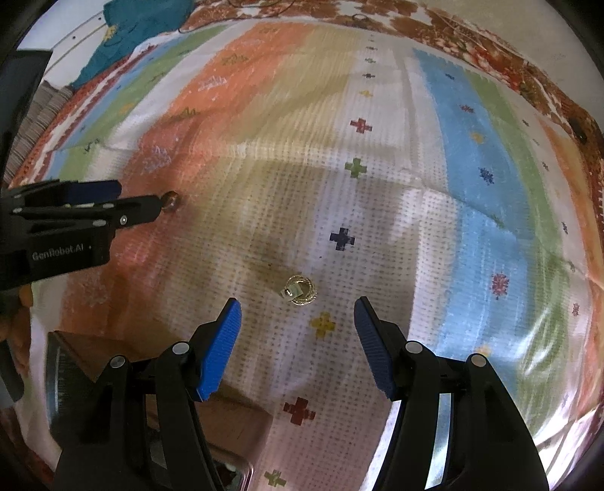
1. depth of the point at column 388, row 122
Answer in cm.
approximately 18.6 cm
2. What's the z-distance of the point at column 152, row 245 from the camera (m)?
approximately 0.155 m
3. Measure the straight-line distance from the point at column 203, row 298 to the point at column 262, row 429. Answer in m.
approximately 0.094 m
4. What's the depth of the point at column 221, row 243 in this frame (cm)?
approximately 15.3 cm
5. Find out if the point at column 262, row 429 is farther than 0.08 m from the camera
yep
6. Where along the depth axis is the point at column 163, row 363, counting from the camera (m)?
approximately 0.064 m
